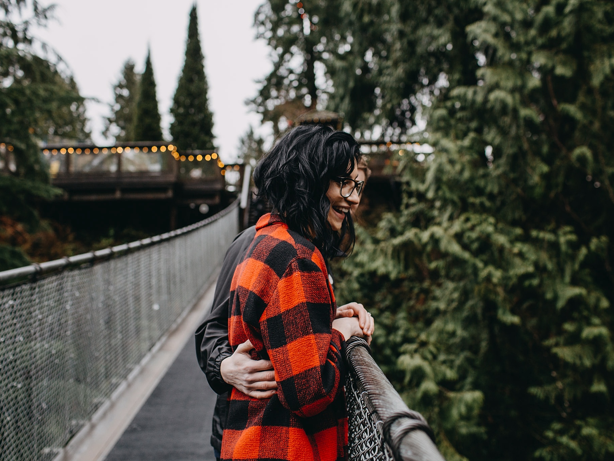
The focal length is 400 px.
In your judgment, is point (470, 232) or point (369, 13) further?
point (369, 13)

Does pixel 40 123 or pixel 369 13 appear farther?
pixel 369 13

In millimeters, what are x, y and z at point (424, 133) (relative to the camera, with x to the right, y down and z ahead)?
(1547, -1285, 5390)

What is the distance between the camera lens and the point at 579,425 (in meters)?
4.73

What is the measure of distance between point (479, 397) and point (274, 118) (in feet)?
59.8

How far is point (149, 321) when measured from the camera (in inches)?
200

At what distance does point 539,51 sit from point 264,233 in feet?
17.1

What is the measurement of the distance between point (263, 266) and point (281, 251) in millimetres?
59

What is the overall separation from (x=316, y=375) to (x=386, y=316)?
691 centimetres

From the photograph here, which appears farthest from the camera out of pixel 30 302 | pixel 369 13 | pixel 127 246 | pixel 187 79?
pixel 187 79

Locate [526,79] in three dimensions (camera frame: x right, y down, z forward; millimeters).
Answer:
(2632, -1811, 4904)

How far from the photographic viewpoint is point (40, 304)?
2.58 m

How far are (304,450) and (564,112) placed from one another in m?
5.22

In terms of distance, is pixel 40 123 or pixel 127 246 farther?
pixel 40 123

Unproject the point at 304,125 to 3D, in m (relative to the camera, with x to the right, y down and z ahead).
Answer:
(-0.01, -0.33, 1.26)

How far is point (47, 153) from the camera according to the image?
617 inches

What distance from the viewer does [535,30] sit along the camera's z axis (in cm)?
488

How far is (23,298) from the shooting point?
238cm

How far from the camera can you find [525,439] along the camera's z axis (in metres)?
6.30

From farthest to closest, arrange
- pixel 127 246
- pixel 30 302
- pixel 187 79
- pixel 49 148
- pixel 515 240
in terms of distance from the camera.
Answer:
1. pixel 187 79
2. pixel 49 148
3. pixel 515 240
4. pixel 127 246
5. pixel 30 302

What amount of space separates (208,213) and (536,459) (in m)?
15.0

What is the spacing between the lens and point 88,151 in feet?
51.0

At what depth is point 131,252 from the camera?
4550 mm
